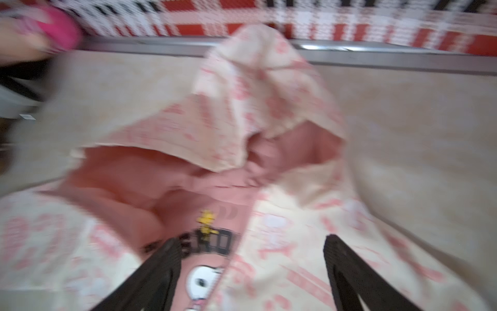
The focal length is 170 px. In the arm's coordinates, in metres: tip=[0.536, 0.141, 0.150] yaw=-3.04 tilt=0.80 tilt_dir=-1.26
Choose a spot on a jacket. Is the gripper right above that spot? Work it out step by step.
Jacket: at (295, 242)
Going straight down, the gripper lands at: (271, 233)
Offset right in the picture ≈ 0.026 m
Offset up in the picture ≈ -0.009 m
Picture right, in the arm's axes = (cos(yaw), sin(yaw)) = (cos(-3.04), sin(-3.04)) = (-0.995, -0.101)
Picture up, in the arm's axes = (-sin(yaw), cos(yaw)) = (0.101, -0.995)
Move = offset right × picture right + offset up × picture up = 0.026 × (-0.995, -0.101) + (-0.009) × (0.101, -0.995) = (-0.027, 0.006) m
Target = tip + move = (0.536, 0.141) + (-0.027, 0.006) = (0.509, 0.147) m
Distance to move = √((-0.027)² + 0.006²) = 0.028 m
Lined up (within 0.02 m)? 0.028 ≥ 0.02, so no
